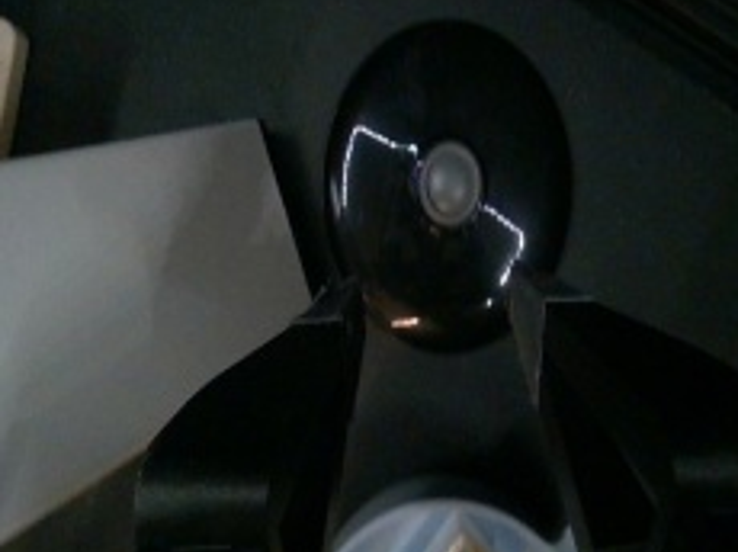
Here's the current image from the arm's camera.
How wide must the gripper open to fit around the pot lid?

12 centimeters wide.

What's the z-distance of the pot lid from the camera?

I'd say 24 centimeters.

